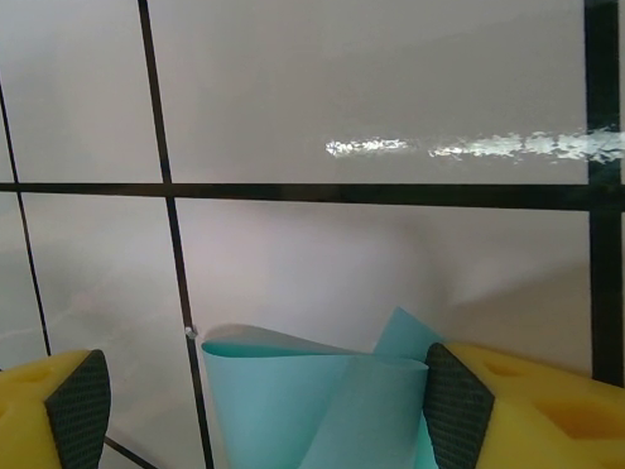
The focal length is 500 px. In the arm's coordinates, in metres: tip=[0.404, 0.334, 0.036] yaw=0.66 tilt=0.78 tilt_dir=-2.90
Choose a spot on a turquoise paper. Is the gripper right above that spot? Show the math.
Turquoise paper: pixel (311, 414)
Spot straight below the gripper: (332, 332)
Gap right in the image ~ -0.006 m
Gap up in the image ~ -0.022 m
Image right, in the arm's axes = (cos(yaw), sin(yaw)) = (cos(0.66), sin(0.66)) = (0.790, 0.613)
Image up, in the arm's axes = (-sin(yaw), cos(yaw)) = (-0.613, 0.790)
Move = gap right * image right + gap up * image up = -0.006 * (0.790, 0.613) + (-0.022) * (-0.613, 0.790) = (0.009, -0.021) m
Target = tip + move = (0.404, 0.334) + (0.009, -0.021) = (0.413, 0.313) m
Distance to move = sqrt(0.009**2 + (-0.021)**2) = 0.023 m
Lined up (within 0.02 m)? 0.023 >= 0.02, so no
